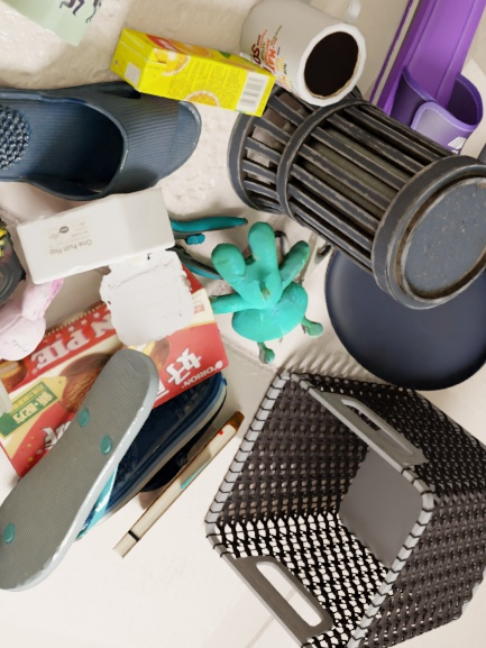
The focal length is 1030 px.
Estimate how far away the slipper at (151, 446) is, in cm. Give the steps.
Opposite edges: (221, 374), (96, 520)
Real span across the line of sight ≈ 19.6 cm
Apparent span = √((221 - 96)² + (520 - 374)²) = 192 px
Distance from the camera = focal length × real span / apparent span = 1030 × 19.6 / 192 = 105.1 cm
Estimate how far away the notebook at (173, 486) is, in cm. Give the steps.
Opposite edges: (243, 414), (116, 553)
Real span across the line of sight ≈ 19.4 cm
Apparent span = √((243 - 116)² + (553 - 414)²) = 188 px
Distance from the camera = focal length × real span / apparent span = 1030 × 19.4 / 188 = 106.3 cm
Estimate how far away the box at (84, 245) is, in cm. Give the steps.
Opposite edges: (92, 200), (137, 349)
Real span across the line of sight ≈ 13.4 cm
Apparent span = √((137 - 92)² + (349 - 200)²) = 156 px
Distance from the camera = focal length × real span / apparent span = 1030 × 13.4 / 156 = 88.5 cm
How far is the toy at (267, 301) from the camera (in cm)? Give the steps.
Opposite edges: (264, 221), (264, 363)
Real span across the line of sight ≈ 14.5 cm
Apparent span = 363 - 221 = 142 px
Distance from the camera = focal length × real span / apparent span = 1030 × 14.5 / 142 = 105.2 cm
